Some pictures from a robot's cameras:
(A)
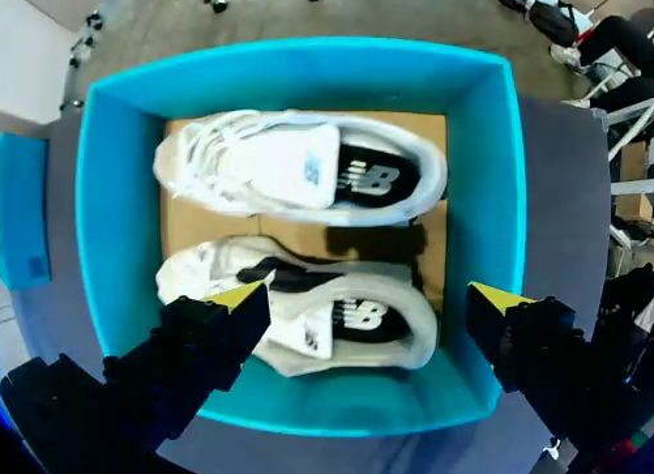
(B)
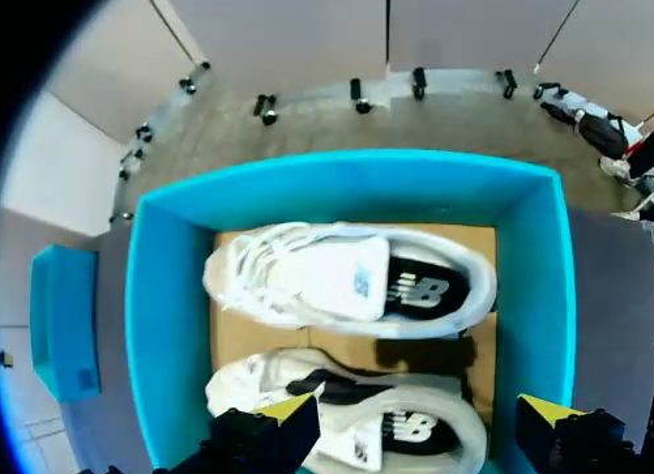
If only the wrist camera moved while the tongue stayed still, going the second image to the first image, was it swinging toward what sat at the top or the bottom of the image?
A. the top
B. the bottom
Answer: B
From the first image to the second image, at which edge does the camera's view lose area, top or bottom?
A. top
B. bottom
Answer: B
